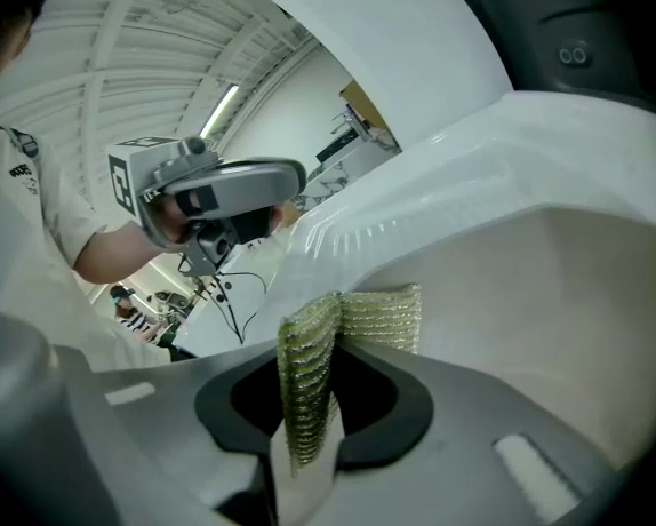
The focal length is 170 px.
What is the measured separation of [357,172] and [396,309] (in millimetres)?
560

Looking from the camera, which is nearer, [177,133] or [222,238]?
[222,238]

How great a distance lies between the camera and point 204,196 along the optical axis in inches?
3.93

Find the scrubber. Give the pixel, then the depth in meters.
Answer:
[308,384], 0.078 meters

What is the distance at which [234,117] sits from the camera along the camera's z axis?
2.493 meters

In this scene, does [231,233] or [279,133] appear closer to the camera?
[231,233]

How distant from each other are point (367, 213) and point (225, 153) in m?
4.475

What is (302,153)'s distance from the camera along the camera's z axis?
3.084 meters

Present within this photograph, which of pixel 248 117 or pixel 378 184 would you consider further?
pixel 248 117

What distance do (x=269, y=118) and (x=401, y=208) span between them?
384.8cm

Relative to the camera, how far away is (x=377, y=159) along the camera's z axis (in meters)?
0.512

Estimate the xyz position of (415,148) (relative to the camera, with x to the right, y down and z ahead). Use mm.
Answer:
(140, -177, 224)

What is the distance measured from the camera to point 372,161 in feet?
1.708

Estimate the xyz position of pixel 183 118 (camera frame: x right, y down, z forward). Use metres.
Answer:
(-2.181, -2.176, 1.595)

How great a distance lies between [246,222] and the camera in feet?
0.551

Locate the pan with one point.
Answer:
[545, 304]

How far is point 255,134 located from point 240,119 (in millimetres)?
433

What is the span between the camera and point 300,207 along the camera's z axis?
26.23 inches

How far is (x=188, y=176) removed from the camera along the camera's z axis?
112 mm
